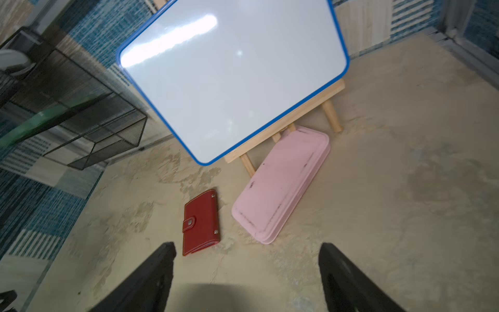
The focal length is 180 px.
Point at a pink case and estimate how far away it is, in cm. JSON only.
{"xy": [264, 206], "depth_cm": 28.9}
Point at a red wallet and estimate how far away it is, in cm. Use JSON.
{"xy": [200, 228], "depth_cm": 34.3}
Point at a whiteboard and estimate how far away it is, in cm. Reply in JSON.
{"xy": [224, 63], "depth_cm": 26.5}
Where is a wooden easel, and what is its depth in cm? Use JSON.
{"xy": [284, 124], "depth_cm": 29.1}
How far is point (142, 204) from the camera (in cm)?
50.9
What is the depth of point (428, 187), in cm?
22.7
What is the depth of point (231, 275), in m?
0.286
